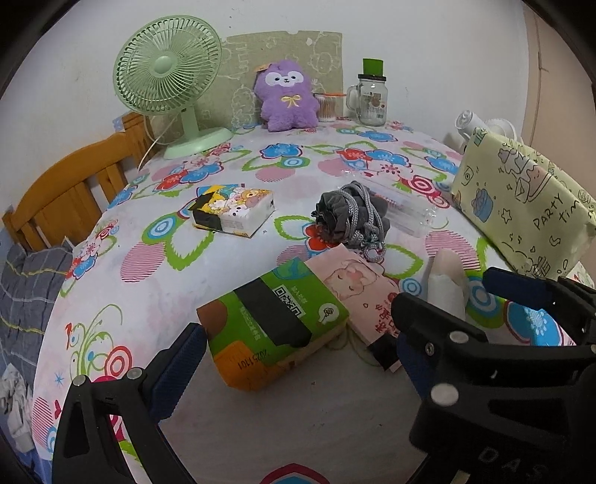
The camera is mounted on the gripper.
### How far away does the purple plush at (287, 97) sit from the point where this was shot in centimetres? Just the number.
42.0

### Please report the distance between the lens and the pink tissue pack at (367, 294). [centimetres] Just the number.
13.7

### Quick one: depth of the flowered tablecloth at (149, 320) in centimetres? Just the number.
13.9

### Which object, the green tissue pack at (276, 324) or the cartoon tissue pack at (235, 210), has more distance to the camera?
cartoon tissue pack

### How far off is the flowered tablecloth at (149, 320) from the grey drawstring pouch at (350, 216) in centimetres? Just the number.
16.9

